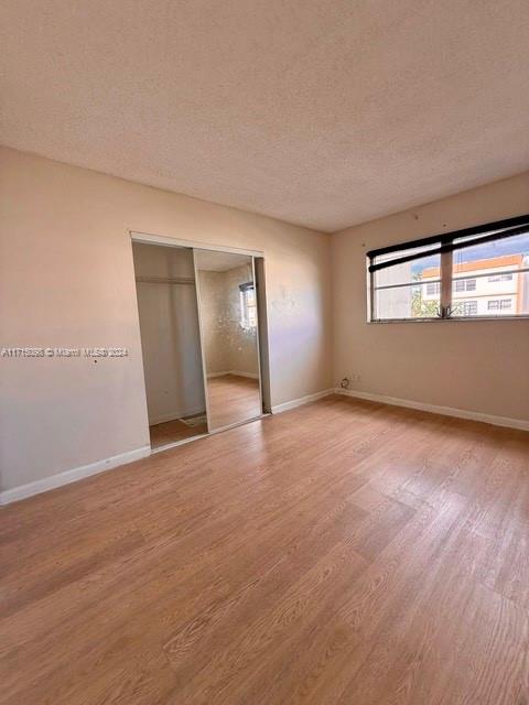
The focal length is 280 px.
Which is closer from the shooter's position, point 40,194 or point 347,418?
point 40,194

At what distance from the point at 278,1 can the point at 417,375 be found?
3652 millimetres

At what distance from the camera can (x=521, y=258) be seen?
9.36 feet

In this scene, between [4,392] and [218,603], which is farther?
[4,392]

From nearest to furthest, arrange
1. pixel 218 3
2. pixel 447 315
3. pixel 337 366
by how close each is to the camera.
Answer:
1. pixel 218 3
2. pixel 447 315
3. pixel 337 366

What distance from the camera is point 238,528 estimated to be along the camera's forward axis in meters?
1.76

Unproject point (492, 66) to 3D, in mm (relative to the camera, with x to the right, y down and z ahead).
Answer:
(1248, -1568, 1524)

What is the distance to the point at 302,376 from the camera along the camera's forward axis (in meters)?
4.22

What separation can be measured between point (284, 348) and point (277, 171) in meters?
2.16

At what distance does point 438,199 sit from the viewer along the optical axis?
329 cm

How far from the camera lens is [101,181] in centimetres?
244

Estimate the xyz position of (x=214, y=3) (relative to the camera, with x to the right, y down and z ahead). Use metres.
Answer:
(-0.21, -1.48, 1.18)

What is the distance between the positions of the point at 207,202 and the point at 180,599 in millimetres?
3359

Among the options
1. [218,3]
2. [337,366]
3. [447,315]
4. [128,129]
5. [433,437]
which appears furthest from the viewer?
[337,366]

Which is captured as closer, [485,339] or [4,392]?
[4,392]

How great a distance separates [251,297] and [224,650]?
3227 millimetres

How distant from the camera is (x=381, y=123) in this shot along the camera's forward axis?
195cm

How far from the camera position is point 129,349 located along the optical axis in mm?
2658

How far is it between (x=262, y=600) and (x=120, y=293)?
2513 millimetres

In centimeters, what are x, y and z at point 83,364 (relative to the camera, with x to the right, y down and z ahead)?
(-157, 10, 240)

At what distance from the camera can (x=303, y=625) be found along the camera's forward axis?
1.17 m

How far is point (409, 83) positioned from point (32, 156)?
2.66m

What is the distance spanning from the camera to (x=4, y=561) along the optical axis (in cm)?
158
